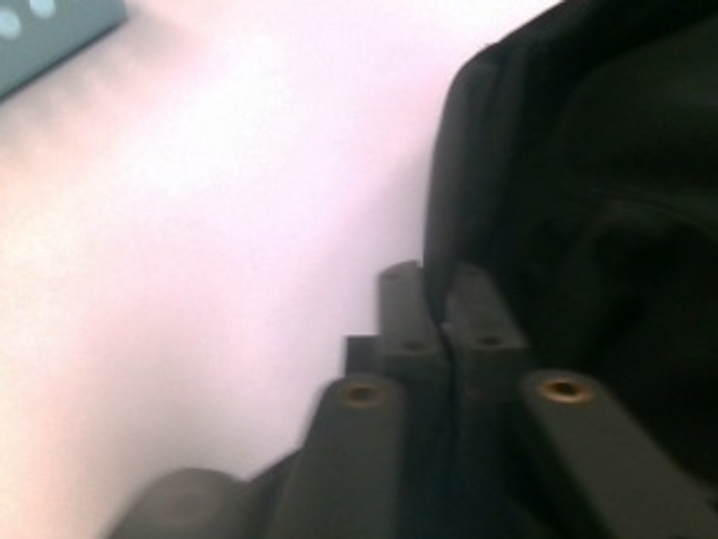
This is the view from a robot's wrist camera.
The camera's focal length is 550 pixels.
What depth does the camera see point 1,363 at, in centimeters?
15 centimeters
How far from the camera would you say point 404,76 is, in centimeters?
19 centimeters
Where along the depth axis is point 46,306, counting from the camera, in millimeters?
163 millimeters
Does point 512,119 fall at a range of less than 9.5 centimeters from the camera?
No
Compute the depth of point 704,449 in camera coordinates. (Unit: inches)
4 inches
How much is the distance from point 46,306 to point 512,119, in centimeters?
15 centimeters
